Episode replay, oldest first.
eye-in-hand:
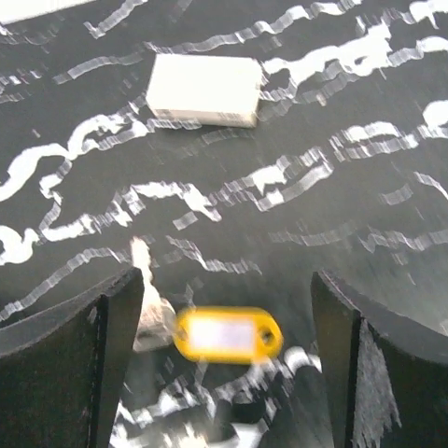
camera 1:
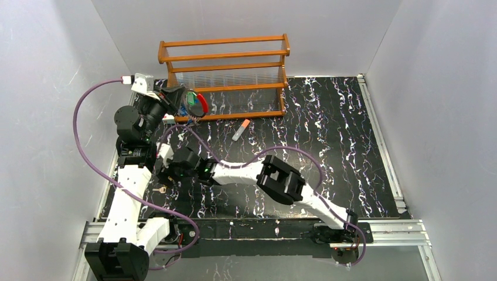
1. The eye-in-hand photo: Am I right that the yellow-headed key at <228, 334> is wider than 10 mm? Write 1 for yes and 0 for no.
1
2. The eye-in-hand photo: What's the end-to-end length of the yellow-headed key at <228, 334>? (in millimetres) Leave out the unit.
50
